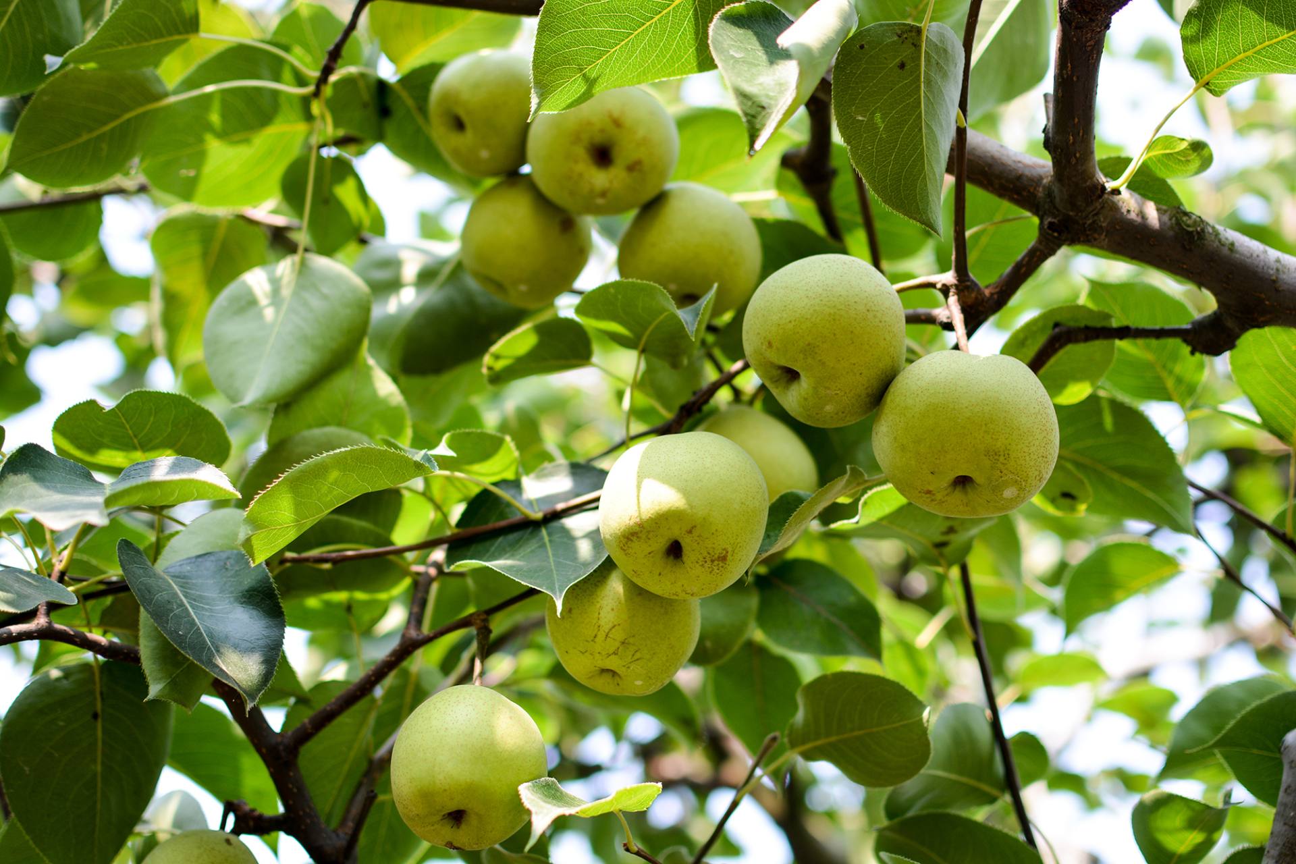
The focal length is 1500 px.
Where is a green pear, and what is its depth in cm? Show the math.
Pixel: (967, 434)
Endpoints: (874, 428), (1056, 439)
Size in pixels = sqrt((1056 - 874)^2 + (439 - 428)^2) = 182 px
True size ≈ 7.4 cm
Depth = focal length * true size / size in pixels = 1500 * 7.4 / 182 = 61.0 cm
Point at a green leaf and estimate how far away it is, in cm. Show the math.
Pixel: (900, 113)
Endpoints: (894, 22), (907, 217)
Size in pixels = sqrt((907 - 894)^2 + (217 - 22)^2) = 195 px
True size ≈ 7.8 cm
Depth = focal length * true size / size in pixels = 1500 * 7.8 / 195 = 60.0 cm
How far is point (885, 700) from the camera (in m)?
0.754
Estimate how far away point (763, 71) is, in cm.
54.3
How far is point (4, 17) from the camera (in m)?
0.803
